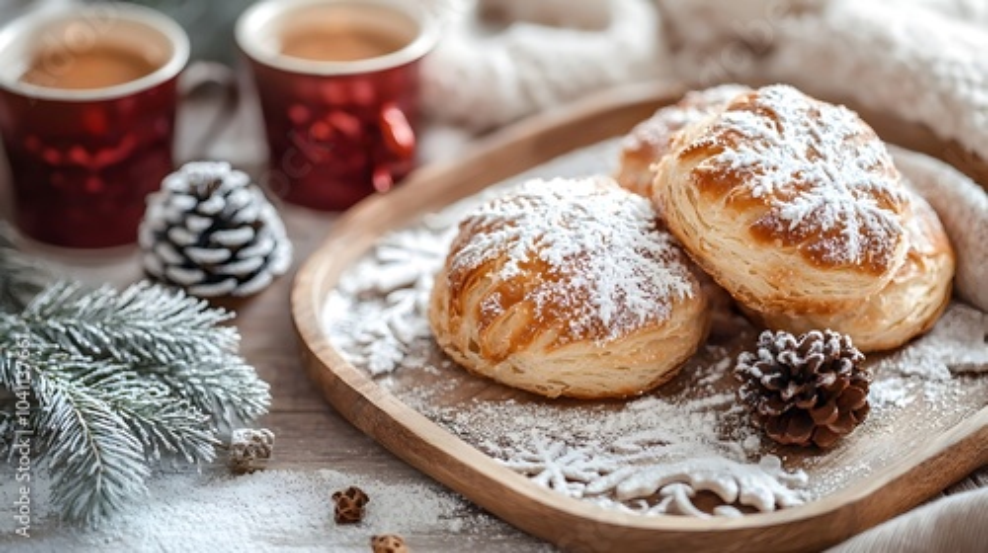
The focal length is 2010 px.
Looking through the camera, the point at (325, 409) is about 0.700 m away.
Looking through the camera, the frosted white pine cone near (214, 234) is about 0.751 m away.
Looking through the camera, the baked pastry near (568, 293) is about 0.673 m away.
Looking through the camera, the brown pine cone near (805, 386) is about 0.654 m away.
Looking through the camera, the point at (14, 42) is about 0.785 m away.
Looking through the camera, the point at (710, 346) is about 0.715 m away.
